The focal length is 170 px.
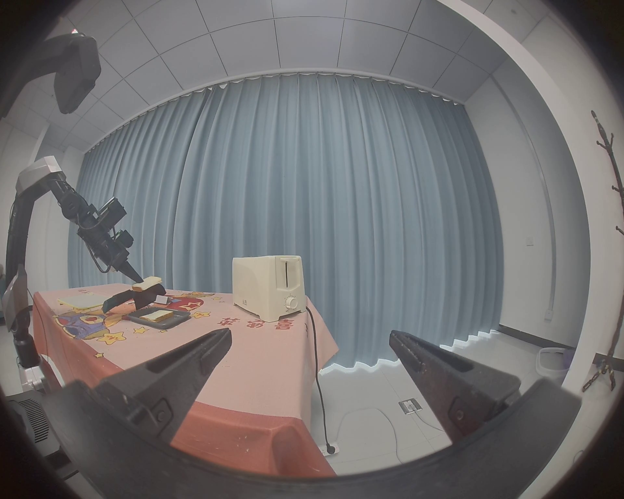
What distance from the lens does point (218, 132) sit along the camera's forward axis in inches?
49.89

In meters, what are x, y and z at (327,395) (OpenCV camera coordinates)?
(0.106, 0.986, 0.924)

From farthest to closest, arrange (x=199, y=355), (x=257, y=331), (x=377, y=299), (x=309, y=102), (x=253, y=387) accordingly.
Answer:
(x=309, y=102) → (x=377, y=299) → (x=257, y=331) → (x=253, y=387) → (x=199, y=355)

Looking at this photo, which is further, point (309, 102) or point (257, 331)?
point (309, 102)

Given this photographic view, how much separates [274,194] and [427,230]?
4.173 ft

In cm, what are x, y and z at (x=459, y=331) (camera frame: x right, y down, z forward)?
(144.4, 79.3, 122.1)

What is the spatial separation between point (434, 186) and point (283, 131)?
141.8cm

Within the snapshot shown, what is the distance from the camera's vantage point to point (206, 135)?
128.1 cm

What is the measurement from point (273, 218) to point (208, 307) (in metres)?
0.854

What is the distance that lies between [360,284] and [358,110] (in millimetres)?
1582

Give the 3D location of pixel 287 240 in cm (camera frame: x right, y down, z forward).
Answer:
(-17.4, -7.1, 122.0)

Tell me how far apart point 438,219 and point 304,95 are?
1712 millimetres

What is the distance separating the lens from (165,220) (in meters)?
1.197

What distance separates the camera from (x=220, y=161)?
125.4 cm

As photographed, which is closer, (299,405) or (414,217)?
(299,405)

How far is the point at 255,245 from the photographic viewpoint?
1212 mm

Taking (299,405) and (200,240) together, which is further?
(200,240)

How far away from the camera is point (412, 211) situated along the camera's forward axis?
1.243m

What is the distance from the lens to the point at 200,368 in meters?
0.064

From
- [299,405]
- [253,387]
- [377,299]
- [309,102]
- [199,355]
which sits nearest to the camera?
[199,355]

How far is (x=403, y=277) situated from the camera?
122.4 centimetres

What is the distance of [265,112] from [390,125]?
1190mm

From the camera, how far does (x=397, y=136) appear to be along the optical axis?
4.189 feet
